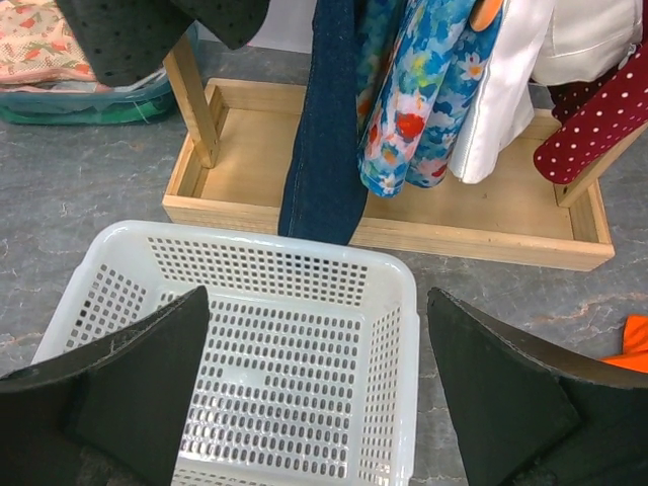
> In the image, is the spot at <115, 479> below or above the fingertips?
The spot at <115, 479> appears below the fingertips in the image.
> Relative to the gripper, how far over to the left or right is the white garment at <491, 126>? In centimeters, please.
Looks like 11.9 cm to the right.
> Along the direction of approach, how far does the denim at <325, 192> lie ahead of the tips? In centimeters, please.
Roughly 16.1 cm ahead of the tips.
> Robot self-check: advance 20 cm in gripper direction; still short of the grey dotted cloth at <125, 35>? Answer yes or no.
yes
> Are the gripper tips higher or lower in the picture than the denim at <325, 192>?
The gripper tips are lower in the picture.
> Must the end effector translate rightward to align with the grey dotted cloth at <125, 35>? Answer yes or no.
no
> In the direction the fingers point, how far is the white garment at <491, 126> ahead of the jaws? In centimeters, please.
Estimated 15.5 cm.
